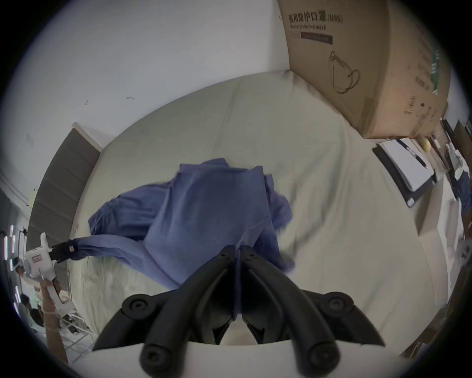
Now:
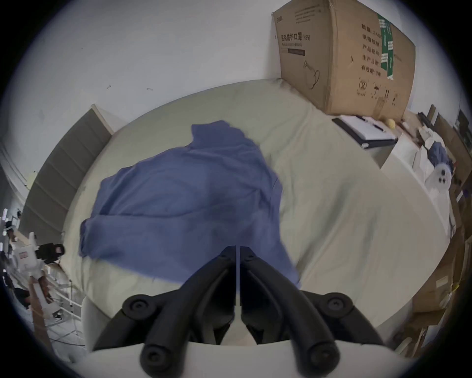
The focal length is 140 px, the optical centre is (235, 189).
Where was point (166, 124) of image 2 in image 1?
[147, 150]
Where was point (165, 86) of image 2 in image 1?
[148, 92]
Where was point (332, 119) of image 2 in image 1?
[373, 150]
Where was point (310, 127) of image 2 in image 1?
[352, 172]
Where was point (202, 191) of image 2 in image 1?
hidden
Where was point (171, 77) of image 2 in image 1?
[152, 80]
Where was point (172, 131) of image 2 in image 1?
[153, 168]
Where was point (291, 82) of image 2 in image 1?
[307, 76]
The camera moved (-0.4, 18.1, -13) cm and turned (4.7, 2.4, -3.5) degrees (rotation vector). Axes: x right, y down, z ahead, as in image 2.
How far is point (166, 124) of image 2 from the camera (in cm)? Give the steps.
Same point in image 1: (147, 150)
Lens distortion: too large to triangulate
Estimated depth ≈ 55.6 cm
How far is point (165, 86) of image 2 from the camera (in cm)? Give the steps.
Same point in image 1: (148, 92)
Lens distortion: too large to triangulate
Estimated depth ≈ 73.4 cm
